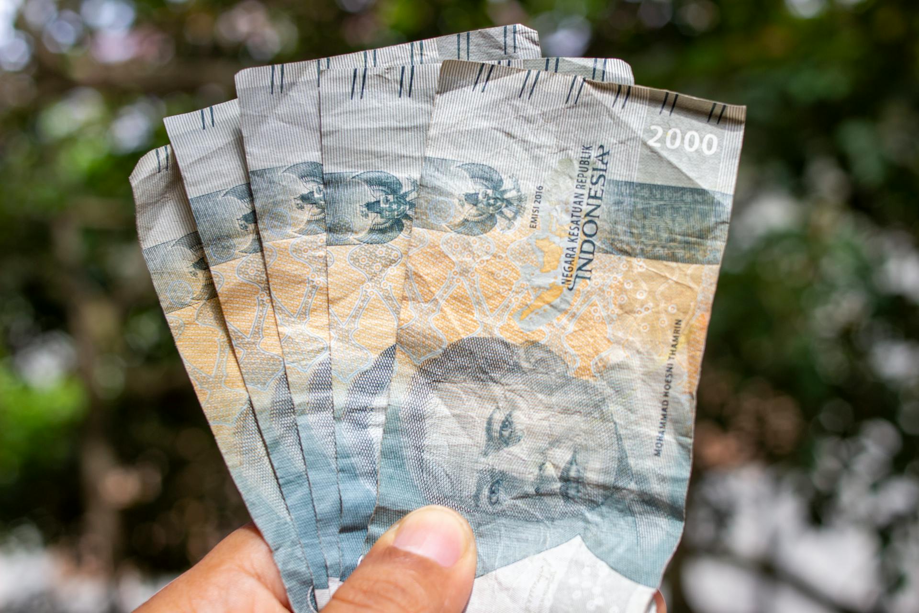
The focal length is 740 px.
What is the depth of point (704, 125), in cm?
15.3
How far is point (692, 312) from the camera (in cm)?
15.5
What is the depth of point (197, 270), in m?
0.160
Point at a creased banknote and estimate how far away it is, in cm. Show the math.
Position in the image: (305, 232)
Edge pixels: (333, 58), (333, 582)
Size in the image = 582 - 58 = 524 px
Actual size: about 11.2 cm
Distance = focal length * actual size / size in the image = 740 * 11.2 / 524 = 15.8 cm
